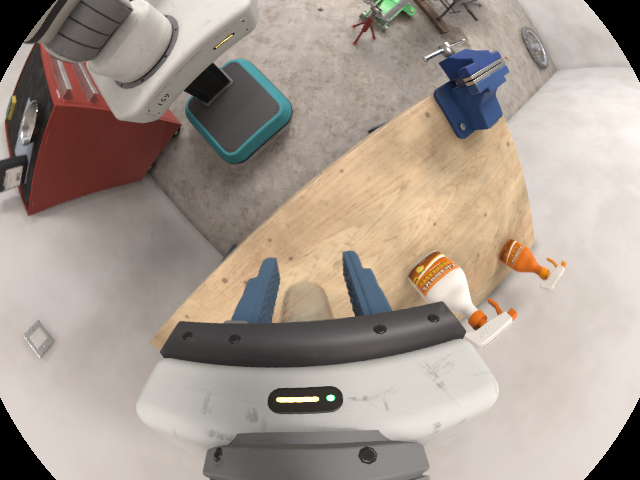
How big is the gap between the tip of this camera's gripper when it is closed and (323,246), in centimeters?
28.6

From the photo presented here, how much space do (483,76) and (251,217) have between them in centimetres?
131.9

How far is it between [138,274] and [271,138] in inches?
36.34

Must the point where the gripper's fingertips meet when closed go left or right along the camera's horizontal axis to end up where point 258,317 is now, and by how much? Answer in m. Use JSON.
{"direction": "left", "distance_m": 0.022}

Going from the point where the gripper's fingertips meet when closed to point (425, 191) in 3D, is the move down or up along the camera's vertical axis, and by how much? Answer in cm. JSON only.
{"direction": "up", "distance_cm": 12.6}

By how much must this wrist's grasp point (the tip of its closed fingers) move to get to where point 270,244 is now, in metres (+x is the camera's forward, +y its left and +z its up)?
(0.273, 0.095, 0.010)

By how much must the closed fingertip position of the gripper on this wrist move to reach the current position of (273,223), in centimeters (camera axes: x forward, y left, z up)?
(25.8, 8.5, 5.3)

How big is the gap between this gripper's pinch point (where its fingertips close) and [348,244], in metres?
0.297

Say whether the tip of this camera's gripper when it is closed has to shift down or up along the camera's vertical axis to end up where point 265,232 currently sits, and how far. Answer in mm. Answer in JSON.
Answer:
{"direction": "up", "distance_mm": 35}

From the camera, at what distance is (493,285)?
55.9 cm

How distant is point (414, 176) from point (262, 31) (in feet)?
4.571

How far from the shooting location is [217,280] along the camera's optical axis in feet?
1.493

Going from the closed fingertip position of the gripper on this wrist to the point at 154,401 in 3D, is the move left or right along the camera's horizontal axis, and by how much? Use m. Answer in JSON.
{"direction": "left", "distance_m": 0.041}

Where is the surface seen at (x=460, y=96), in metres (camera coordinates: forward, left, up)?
(0.315, -0.298, 0.304)

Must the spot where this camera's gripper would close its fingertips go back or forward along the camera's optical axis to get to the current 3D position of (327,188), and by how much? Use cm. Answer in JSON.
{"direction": "forward", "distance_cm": 24.3}

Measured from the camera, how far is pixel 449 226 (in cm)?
46.0

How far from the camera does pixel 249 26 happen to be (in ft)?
0.803

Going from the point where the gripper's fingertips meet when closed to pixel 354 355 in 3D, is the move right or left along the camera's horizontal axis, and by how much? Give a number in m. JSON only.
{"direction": "right", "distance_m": 0.018}

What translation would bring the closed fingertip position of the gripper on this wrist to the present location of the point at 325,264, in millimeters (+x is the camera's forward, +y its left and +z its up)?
(301, -19, -33)

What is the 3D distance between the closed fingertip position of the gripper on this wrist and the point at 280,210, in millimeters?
272
